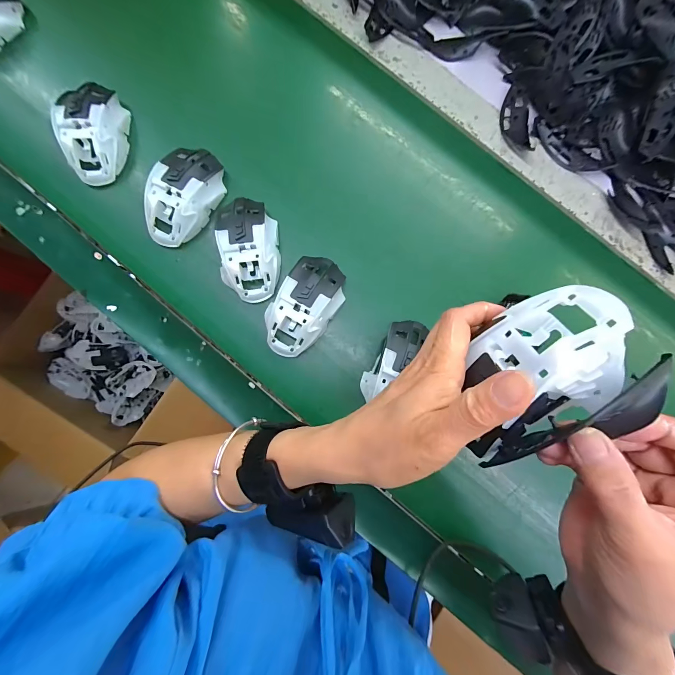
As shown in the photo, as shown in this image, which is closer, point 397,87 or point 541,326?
point 541,326

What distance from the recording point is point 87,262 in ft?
1.161

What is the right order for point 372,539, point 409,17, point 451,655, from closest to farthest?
point 372,539
point 409,17
point 451,655

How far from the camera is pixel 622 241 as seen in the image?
394mm

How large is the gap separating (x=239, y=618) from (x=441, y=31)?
64.3 centimetres

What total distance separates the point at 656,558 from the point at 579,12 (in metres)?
0.571

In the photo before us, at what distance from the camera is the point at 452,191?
1.400ft

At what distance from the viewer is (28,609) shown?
0.140 metres

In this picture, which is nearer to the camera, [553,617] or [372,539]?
[553,617]

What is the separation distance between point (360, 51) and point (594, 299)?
0.444 metres

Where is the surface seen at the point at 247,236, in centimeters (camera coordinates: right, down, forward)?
(-9.5, -10.7, 33.4)

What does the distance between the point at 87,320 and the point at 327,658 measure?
31.05 inches

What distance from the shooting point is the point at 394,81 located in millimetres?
408

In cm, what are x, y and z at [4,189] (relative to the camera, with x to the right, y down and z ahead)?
(-38.0, -16.9, 36.0)

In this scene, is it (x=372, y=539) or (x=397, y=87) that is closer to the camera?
(x=372, y=539)

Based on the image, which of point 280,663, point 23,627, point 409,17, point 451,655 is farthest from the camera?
point 451,655

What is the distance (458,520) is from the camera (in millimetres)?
355

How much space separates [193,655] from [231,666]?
0.069ft

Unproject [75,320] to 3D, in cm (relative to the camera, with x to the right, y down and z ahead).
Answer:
(-61.2, -3.9, 73.5)

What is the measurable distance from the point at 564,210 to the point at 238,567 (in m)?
0.509

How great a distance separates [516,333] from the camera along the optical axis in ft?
0.571

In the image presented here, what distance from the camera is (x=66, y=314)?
0.731 meters

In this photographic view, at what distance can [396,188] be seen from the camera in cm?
43.9
